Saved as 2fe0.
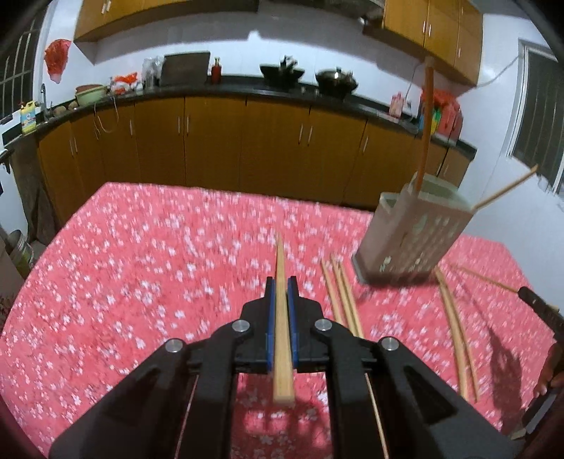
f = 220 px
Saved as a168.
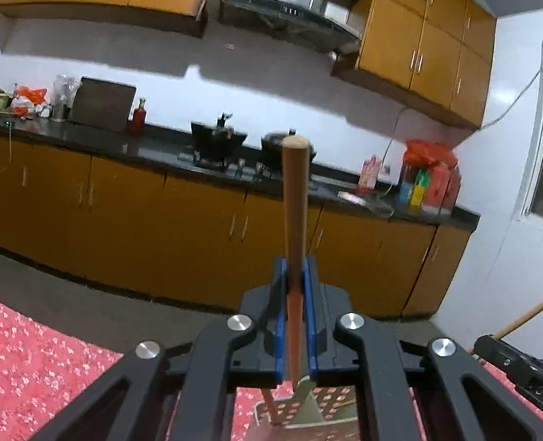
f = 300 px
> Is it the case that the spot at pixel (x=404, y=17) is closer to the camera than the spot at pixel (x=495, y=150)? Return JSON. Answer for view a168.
{"value": true}
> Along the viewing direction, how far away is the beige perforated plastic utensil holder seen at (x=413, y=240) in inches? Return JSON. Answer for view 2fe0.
{"value_in": 8.5}
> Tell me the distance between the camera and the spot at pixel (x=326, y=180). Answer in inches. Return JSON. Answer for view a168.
{"value_in": 73.4}
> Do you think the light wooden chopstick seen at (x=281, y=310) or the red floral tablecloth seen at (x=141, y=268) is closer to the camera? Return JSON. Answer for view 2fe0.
{"value": "light wooden chopstick"}
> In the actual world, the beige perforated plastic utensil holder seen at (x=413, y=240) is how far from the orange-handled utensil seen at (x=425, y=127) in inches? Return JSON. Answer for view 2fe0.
{"value_in": 5.2}
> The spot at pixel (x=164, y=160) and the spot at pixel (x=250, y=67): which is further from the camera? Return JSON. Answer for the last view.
{"value": "spot at pixel (x=250, y=67)"}
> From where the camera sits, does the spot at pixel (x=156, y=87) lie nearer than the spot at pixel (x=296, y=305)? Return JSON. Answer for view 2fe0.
{"value": false}
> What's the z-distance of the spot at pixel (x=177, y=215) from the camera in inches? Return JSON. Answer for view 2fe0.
{"value_in": 12.2}
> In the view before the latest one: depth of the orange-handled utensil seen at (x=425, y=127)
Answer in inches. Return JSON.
{"value_in": 5.1}
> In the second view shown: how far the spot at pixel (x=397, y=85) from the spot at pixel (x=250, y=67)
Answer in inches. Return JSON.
{"value_in": 35.8}
